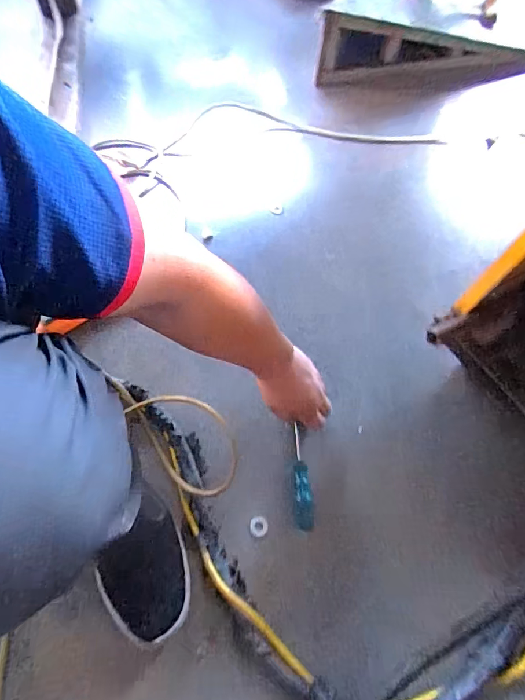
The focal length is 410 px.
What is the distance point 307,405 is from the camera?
1.818ft

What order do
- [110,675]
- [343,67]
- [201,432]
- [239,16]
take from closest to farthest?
[110,675] → [201,432] → [343,67] → [239,16]

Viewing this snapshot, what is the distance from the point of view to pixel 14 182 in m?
0.16

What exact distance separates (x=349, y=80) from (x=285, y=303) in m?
0.67

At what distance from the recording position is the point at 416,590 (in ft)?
1.63

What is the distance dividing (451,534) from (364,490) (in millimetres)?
109

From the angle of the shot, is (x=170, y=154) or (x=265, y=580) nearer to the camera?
(x=265, y=580)

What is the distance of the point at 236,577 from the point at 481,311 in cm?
50.3

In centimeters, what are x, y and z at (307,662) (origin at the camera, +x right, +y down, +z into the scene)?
(4.8, 35.2, 47.5)

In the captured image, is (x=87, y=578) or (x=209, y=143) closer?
(x=87, y=578)

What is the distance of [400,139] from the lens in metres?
0.94

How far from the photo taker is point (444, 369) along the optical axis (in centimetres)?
65.0

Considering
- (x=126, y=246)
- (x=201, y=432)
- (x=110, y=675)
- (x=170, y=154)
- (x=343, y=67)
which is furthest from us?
(x=343, y=67)

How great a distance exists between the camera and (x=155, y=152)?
88.4 centimetres

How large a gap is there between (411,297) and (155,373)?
1.515 feet

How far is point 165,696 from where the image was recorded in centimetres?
47.1

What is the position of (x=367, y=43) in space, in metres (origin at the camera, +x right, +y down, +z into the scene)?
(0.247, -0.729, 0.959)

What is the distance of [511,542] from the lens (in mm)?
494

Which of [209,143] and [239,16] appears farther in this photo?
[239,16]

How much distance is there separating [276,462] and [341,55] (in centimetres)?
96.0

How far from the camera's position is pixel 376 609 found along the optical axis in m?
0.50

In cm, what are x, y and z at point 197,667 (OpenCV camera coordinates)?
(-7.7, 36.8, 47.9)
